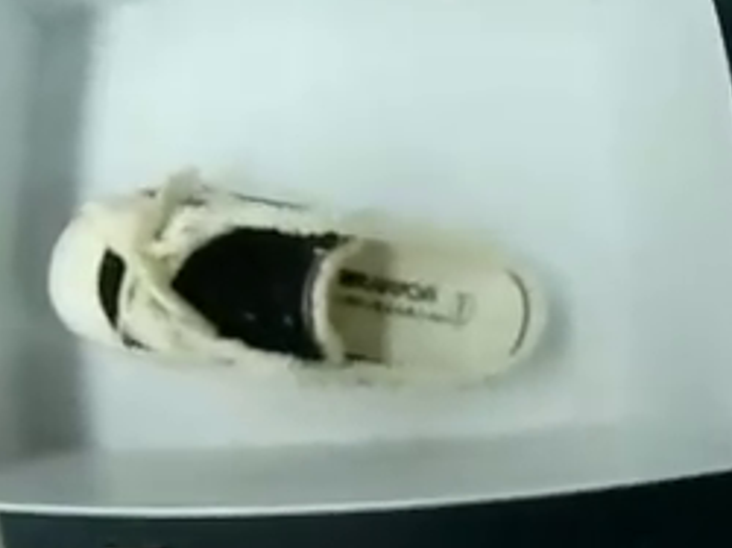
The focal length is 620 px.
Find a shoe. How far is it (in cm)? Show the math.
Pixel: (188, 271)
Endpoints: (279, 367), (315, 213)
Span in pixels = √((315 − 279)² + (367 − 213)²) = 158 px
Real span ≈ 7.1 cm
Depth = focal length × real span ÷ span in pixels = 620 × 7.1 ÷ 158 = 27.9 cm
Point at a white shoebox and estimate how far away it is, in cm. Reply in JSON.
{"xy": [411, 19], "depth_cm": 33.9}
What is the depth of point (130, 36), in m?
0.34
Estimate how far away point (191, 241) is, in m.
0.27
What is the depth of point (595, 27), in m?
0.34
